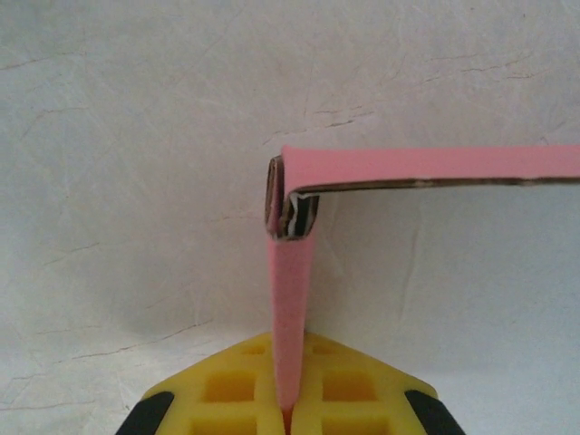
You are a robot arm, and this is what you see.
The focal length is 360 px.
the depth at point (37, 406)? In millimeters, please. Format: JSON
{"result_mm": 110}
Give me the range from the camera to point (484, 384). In millimeters, please. Format: JSON
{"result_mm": 138}
Distance of point (353, 108) relative to point (484, 384)? In millimeters, please. Format: JSON
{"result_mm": 118}
